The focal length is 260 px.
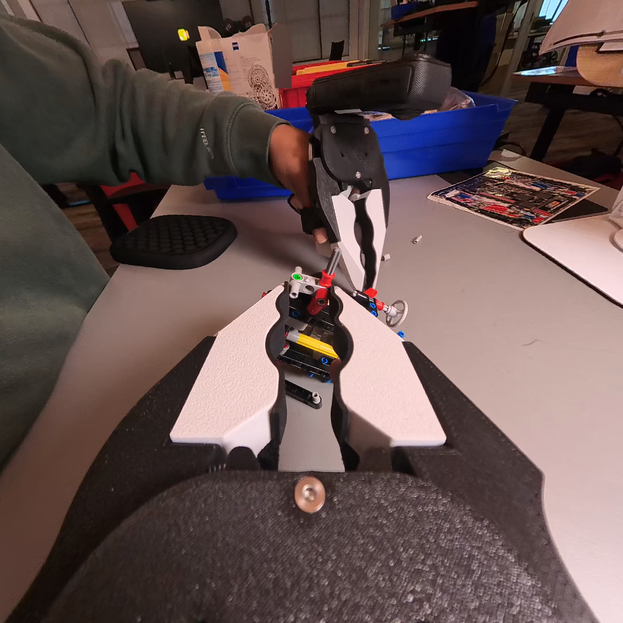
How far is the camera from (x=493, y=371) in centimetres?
20.9

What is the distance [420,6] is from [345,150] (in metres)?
3.875

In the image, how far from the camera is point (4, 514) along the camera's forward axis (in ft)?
0.558

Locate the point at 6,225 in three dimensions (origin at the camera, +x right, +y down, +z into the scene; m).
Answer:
(-0.261, -0.074, 0.224)

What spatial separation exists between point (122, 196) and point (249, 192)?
56.5 centimetres

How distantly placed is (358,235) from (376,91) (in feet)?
0.398

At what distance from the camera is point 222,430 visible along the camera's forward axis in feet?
0.211

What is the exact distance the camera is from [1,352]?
199 mm

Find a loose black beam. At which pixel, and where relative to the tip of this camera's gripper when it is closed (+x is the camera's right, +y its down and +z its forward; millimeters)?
[303,396], offset (-6, 80, 49)

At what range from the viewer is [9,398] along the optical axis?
0.196 m

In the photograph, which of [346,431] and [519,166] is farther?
[519,166]

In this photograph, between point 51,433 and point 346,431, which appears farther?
point 51,433

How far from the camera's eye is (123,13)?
4282mm

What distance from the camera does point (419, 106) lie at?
0.173 m

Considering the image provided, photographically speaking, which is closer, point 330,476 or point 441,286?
point 330,476

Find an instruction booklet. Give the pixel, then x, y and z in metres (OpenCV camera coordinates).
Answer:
(512, 199), at (0.316, -0.177, 0.410)

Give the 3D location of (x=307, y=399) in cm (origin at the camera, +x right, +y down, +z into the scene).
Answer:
(-0.3, 6.7, 19.9)

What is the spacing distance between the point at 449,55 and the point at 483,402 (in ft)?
12.623

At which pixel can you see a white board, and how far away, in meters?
(580,249), 0.299 meters

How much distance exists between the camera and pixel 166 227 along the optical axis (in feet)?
1.351
